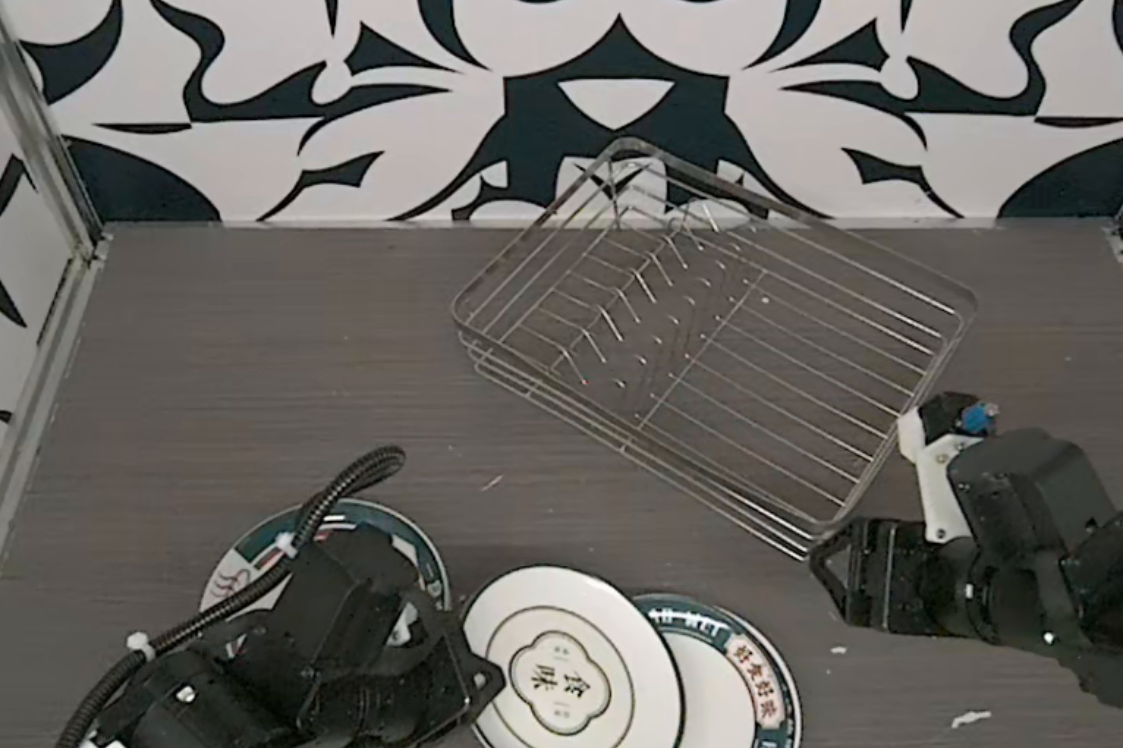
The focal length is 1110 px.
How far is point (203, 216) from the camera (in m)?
1.249
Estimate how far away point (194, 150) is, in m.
1.183
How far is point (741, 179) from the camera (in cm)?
122.9
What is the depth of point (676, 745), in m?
0.780
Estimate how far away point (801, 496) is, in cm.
99.5
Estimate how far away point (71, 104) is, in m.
1.146
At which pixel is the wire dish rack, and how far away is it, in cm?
(761, 358), 109.6 cm
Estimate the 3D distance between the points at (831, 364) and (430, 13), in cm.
51.7
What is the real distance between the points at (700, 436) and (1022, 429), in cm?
46.7
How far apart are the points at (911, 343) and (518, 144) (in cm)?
45.5
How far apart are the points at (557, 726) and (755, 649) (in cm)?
18.9
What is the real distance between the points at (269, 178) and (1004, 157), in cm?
80.5
